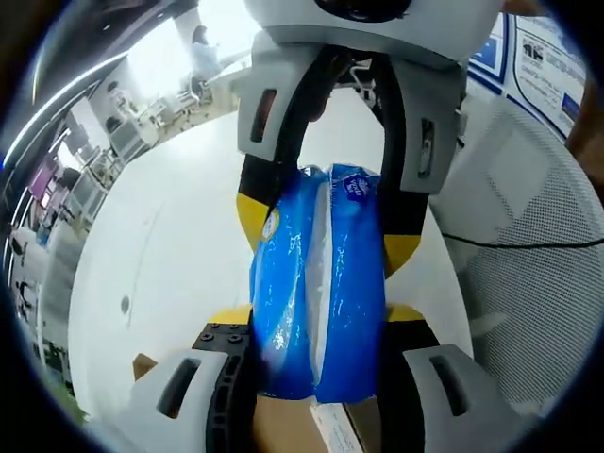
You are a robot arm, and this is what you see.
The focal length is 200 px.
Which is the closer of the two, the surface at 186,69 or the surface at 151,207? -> The surface at 151,207.
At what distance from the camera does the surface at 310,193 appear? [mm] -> About 107 millimetres.
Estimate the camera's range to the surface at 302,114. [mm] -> About 84 millimetres.
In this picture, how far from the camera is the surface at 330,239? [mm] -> About 91 millimetres.
